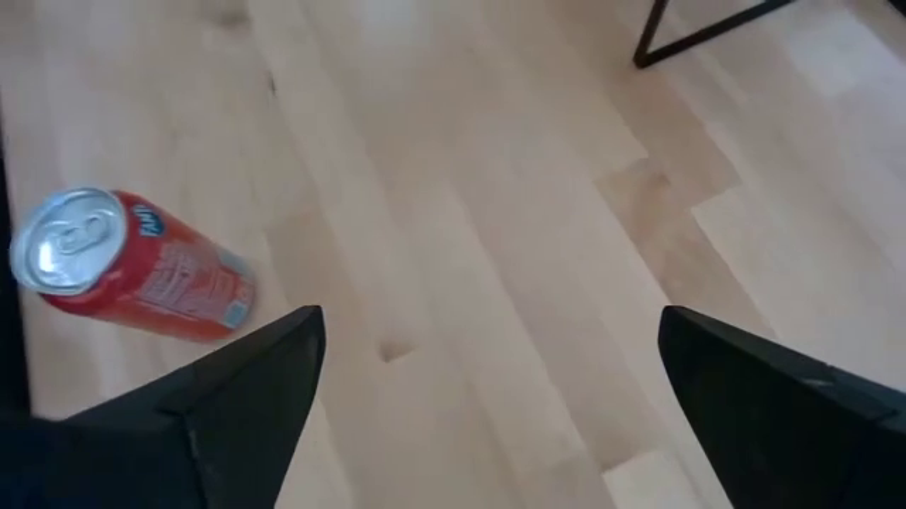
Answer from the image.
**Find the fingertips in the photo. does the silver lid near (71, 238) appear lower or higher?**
Higher.

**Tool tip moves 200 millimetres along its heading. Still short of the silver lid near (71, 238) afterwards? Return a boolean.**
False

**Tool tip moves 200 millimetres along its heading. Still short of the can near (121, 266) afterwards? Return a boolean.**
False

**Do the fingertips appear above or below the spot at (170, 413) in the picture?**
Above.

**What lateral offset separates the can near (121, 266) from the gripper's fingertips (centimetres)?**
16.7 centimetres to the left.

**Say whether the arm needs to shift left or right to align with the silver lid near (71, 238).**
Left.

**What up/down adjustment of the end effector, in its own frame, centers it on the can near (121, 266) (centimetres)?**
2.4 centimetres down.

